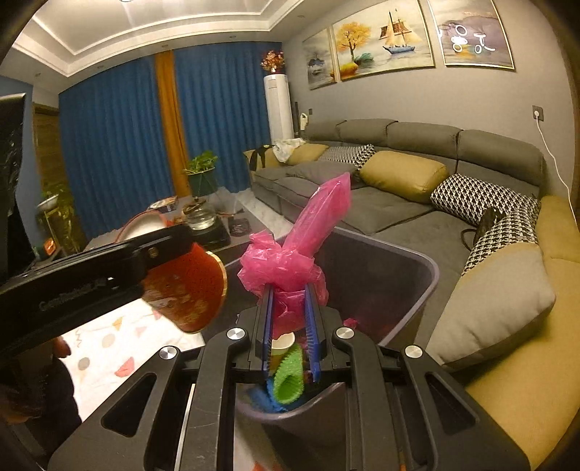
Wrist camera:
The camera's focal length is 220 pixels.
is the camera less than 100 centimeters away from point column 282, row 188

No

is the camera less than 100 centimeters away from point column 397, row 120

No

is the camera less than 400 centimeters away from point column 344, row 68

Yes

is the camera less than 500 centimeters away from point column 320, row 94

Yes

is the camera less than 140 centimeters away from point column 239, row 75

No

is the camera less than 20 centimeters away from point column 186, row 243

Yes

